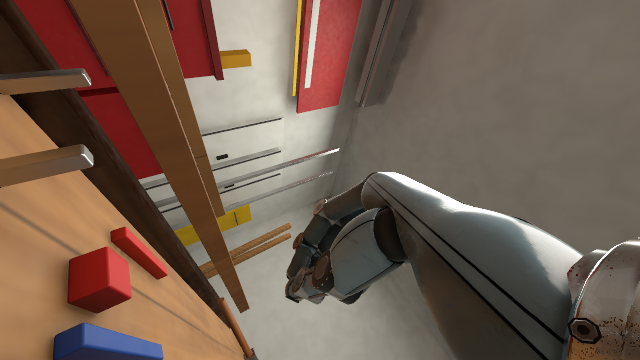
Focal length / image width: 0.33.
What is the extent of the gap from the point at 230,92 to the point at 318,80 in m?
1.335

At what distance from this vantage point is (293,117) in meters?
4.156

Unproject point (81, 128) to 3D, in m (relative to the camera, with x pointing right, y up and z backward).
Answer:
(-0.496, 0.107, -0.480)

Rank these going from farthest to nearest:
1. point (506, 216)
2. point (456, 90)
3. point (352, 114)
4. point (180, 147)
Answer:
point (352, 114) → point (456, 90) → point (180, 147) → point (506, 216)

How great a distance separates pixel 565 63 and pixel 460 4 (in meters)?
1.288

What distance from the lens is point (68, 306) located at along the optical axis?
0.169 metres

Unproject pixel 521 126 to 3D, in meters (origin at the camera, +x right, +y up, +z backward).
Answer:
(2.248, 0.597, -2.571)

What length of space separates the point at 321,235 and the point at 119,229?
255 millimetres

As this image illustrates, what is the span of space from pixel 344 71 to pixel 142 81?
3804 millimetres

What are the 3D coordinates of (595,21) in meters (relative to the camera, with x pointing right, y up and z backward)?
(2.306, 1.327, -1.929)

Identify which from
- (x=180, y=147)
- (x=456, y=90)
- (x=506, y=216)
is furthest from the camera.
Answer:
(x=456, y=90)

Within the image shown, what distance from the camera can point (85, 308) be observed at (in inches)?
7.16

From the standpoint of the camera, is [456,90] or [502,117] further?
[456,90]

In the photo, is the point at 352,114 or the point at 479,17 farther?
the point at 352,114

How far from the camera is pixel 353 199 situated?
16.5 cm

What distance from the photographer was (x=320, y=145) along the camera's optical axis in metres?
5.151

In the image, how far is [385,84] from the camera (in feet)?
13.104

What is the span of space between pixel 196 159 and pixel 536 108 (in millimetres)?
3216

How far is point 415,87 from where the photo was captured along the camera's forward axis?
3.526m

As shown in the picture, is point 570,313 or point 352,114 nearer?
point 570,313

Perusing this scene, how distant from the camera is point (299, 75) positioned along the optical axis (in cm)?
341.8

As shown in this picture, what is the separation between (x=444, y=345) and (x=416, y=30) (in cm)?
591.1

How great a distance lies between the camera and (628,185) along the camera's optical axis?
6.738 ft
